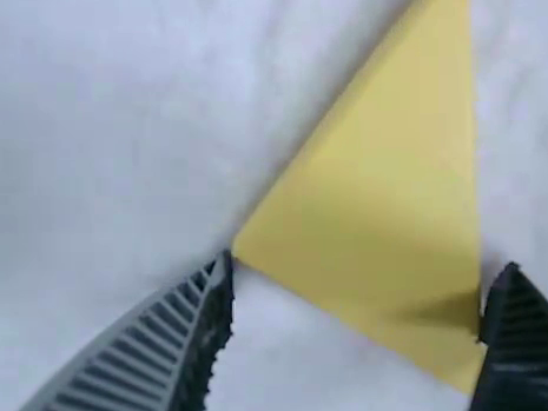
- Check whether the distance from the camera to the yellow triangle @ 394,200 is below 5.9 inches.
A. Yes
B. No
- A.
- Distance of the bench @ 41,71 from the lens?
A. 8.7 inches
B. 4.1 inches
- B.
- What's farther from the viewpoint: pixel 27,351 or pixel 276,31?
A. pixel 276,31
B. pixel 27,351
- B.
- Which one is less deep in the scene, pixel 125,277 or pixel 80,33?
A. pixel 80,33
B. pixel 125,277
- A.
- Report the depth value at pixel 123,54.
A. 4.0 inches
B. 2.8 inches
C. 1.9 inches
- A.
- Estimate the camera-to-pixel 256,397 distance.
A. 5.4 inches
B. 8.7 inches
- A.
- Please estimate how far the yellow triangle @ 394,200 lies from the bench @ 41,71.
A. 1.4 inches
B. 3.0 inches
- B.
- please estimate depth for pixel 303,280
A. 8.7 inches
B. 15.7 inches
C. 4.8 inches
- C.
